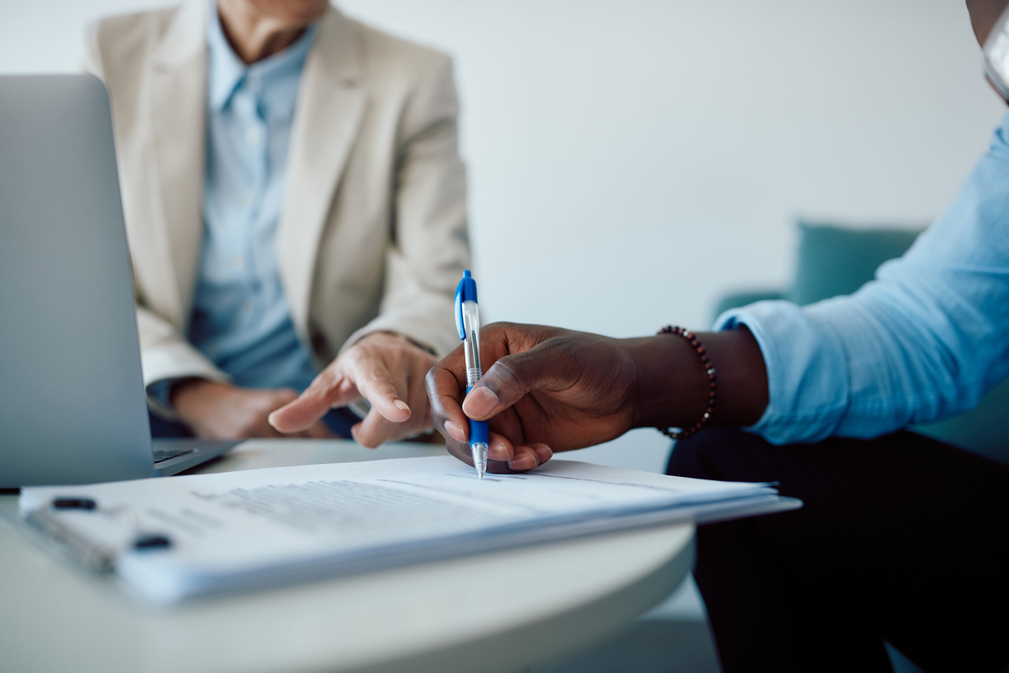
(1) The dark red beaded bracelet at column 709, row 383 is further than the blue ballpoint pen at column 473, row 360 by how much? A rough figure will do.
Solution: 0.09 meters
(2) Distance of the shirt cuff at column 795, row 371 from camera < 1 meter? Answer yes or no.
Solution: yes
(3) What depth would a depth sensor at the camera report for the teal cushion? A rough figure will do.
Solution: 1.00 meters
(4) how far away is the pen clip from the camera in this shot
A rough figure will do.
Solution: 0.48 meters
